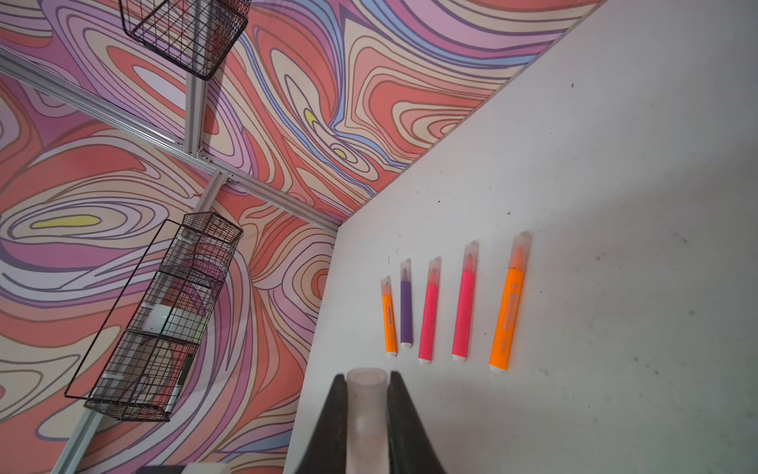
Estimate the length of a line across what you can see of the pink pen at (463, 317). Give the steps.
Physical span ~ 13.6 cm
Edges: (459, 360), (472, 242)
Span in pixels = sqrt((472 - 459)**2 + (360 - 242)**2) = 119 px
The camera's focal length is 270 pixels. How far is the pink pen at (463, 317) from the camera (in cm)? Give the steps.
Depth = focal length * physical span / span in pixels = 270 * 13.6 / 119 = 30.9 cm
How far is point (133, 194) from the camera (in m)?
0.65
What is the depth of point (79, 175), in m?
0.60
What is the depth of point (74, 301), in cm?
53.3
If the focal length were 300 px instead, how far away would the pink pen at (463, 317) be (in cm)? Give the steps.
Depth = focal length * physical span / span in pixels = 300 * 13.6 / 119 = 34.3 cm
